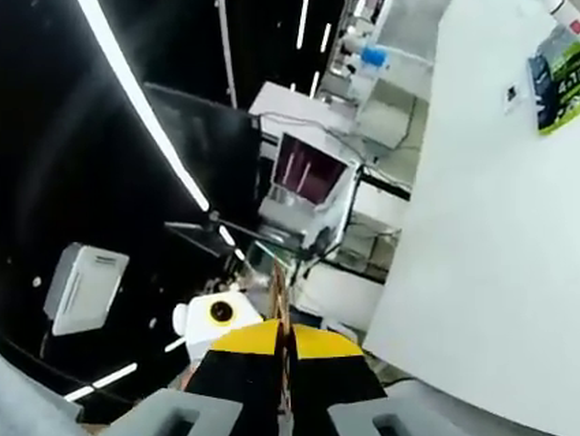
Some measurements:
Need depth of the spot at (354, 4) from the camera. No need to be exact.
~442 centimeters

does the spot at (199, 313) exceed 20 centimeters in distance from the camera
Yes

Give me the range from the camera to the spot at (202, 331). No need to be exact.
~23 centimeters

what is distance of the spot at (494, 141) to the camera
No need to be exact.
~34 centimeters

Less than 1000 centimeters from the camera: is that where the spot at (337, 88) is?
Yes

